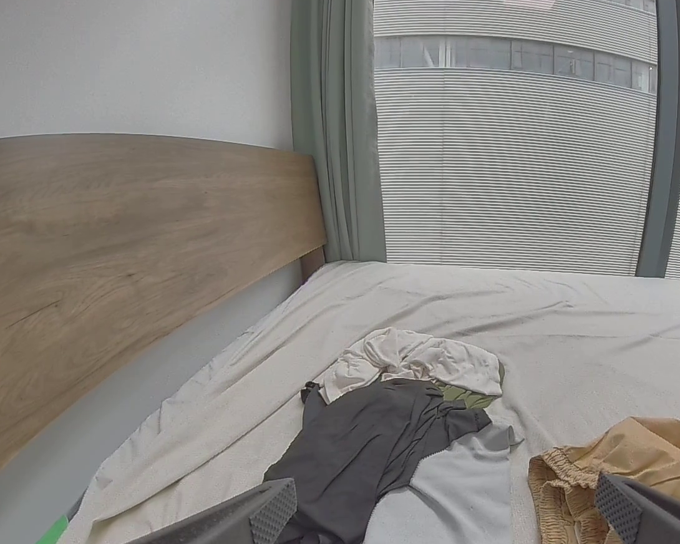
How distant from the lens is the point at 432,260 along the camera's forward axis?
4.828 feet

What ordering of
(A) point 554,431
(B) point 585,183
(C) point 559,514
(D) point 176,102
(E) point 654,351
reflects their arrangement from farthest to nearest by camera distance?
1. (B) point 585,183
2. (D) point 176,102
3. (E) point 654,351
4. (A) point 554,431
5. (C) point 559,514

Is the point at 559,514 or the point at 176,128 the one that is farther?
the point at 176,128

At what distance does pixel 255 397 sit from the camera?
0.574 metres

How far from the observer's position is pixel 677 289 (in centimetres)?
87.2

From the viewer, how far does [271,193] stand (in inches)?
42.63

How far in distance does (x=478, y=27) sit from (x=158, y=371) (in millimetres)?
1694

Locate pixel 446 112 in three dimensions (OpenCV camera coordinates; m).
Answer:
(0.430, -0.721, 1.327)

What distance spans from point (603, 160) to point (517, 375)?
1.272 meters

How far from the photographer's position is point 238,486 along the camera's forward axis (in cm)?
37.8

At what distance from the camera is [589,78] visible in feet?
3.529

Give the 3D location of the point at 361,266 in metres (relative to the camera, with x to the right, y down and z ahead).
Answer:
(0.090, -0.024, 1.389)

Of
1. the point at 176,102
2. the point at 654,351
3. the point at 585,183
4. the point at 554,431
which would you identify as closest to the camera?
the point at 554,431

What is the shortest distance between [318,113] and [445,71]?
58.1 cm

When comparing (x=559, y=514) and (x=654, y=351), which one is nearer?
(x=559, y=514)

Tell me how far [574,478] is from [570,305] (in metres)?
0.727

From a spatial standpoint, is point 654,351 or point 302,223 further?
point 302,223

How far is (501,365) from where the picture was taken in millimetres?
568

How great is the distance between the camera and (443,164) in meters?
1.377

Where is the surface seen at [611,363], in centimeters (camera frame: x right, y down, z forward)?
(56.3, 18.3, 50.3)

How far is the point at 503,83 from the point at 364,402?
1.443 metres

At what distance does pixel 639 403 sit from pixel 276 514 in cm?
63.7

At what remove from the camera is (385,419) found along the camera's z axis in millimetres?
425
